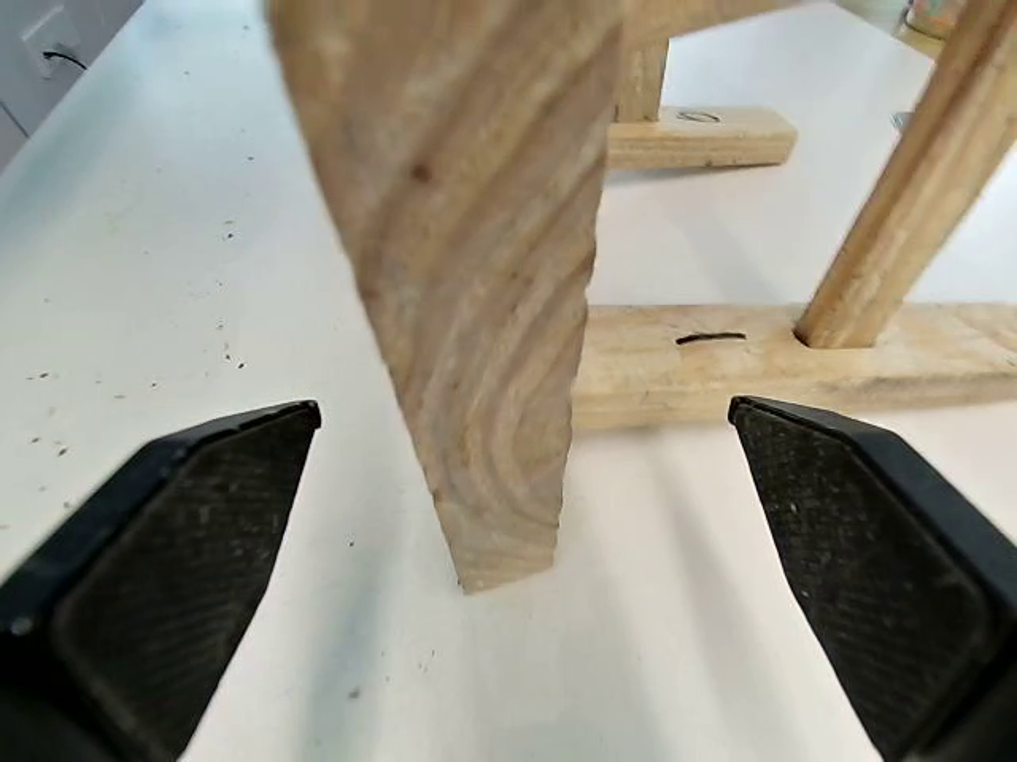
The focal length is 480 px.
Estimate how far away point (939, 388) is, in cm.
16.3
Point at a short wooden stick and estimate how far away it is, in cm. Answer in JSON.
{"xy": [962, 130], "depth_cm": 11.0}
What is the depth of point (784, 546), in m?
0.083
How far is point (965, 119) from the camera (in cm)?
10.8
